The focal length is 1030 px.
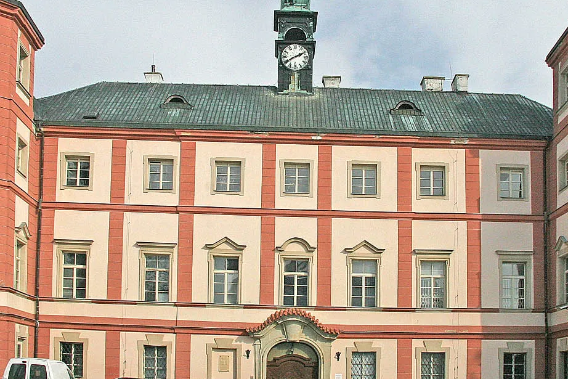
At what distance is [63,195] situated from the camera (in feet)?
132

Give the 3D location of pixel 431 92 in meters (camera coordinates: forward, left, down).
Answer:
(45.22, -6.52, -4.27)

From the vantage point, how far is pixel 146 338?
3949 centimetres

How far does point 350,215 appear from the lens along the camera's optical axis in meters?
40.6

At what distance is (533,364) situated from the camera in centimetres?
3955

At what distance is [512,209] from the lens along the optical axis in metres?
40.8

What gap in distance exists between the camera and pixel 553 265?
129ft

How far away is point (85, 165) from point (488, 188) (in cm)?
1603

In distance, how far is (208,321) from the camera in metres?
39.6

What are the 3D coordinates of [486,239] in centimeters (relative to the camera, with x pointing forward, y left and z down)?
(4064, -804, 198)

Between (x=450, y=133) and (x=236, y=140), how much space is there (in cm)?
859

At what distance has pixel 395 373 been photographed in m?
39.6

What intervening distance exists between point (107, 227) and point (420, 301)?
1257 centimetres

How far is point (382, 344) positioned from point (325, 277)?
133 inches

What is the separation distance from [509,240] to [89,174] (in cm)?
1676

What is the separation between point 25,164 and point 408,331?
52.3 feet

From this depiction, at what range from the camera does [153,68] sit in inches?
1870

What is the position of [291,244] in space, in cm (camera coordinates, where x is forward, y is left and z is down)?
(4035, -30, 215)
